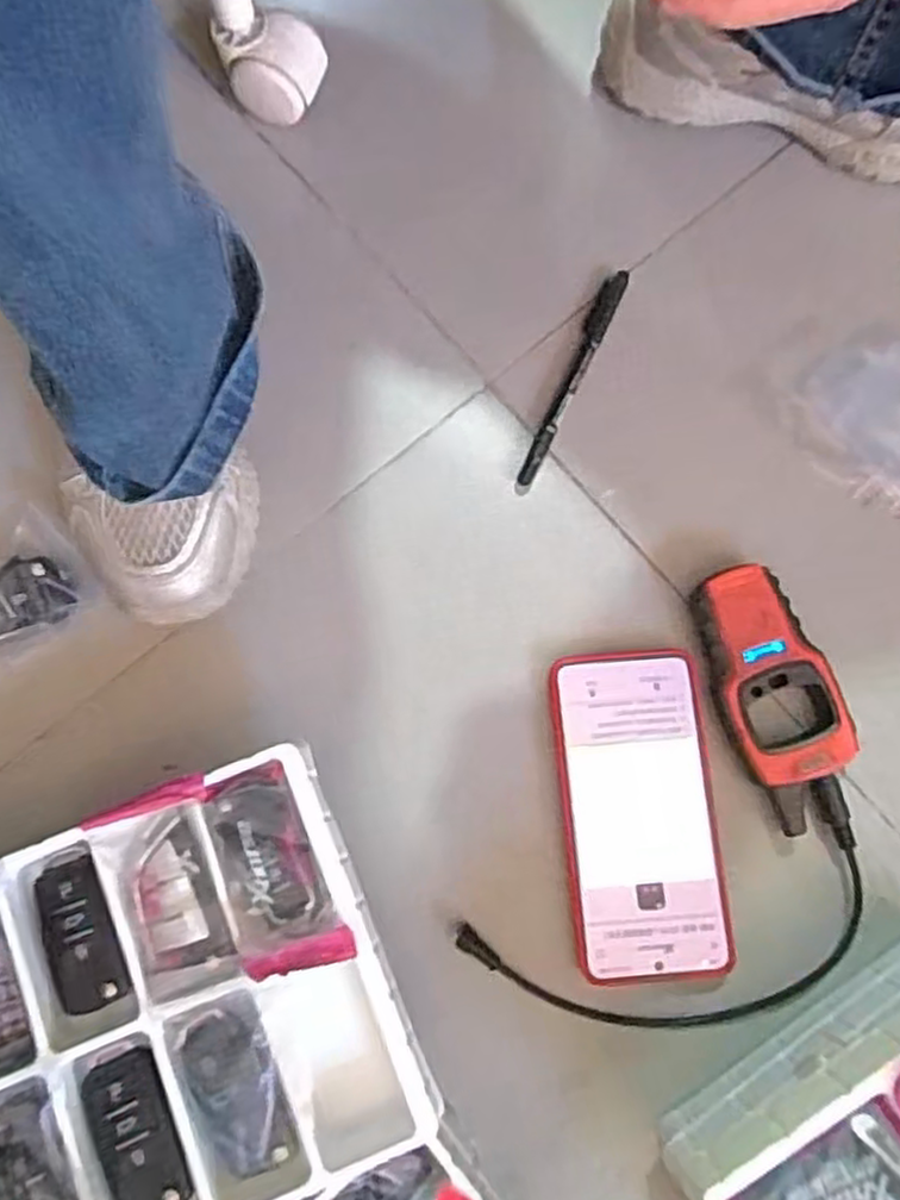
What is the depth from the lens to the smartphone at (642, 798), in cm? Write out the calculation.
Edges: (621, 652), (659, 982)
Actual size parallel to the image plane ≈ 17.1 cm
Apparent size = √((659 − 621)² + (982 − 652)²) = 332 px
Focal length ≈ 850 px
Distance from the camera = focal length × actual size / apparent size = 850 × 17.1 / 332 = 43.8 cm
